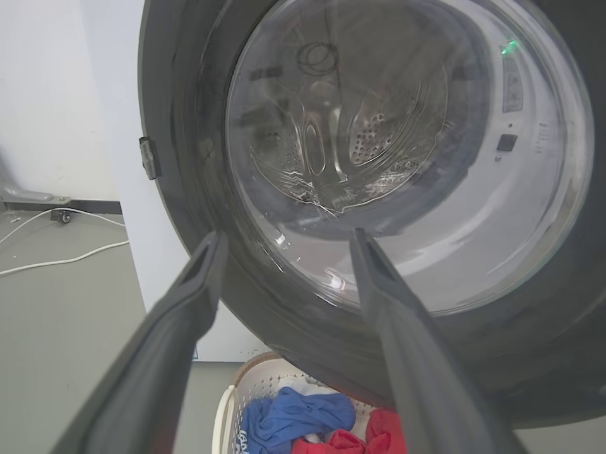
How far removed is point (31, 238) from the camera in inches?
36.57

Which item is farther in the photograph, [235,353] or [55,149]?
[55,149]

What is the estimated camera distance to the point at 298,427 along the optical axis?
1.488 ft

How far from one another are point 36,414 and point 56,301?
29.1cm

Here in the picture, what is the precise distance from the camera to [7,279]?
77.8 centimetres

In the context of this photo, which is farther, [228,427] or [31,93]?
[31,93]

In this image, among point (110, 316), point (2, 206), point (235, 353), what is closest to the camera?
point (235, 353)

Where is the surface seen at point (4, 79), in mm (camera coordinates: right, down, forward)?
(-838, -414, 808)

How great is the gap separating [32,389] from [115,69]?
23.94 inches

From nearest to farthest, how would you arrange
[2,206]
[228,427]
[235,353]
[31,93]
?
[228,427]
[235,353]
[31,93]
[2,206]

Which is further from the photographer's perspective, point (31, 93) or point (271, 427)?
point (31, 93)

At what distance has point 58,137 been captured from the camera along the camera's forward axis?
35.80 inches

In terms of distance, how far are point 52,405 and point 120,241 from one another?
50.1cm

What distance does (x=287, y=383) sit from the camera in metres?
0.496

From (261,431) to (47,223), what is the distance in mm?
1010

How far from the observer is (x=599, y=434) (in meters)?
0.552

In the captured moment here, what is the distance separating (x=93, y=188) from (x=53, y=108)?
0.870 feet

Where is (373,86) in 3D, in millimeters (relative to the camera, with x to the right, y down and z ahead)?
(81, -164, 357)

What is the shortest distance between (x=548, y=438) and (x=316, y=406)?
0.446m

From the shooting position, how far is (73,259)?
86.1cm

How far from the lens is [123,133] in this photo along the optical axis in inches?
13.93

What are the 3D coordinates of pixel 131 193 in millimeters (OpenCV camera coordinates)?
(-224, -43, 398)

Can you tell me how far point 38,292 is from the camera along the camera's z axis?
75.1 cm
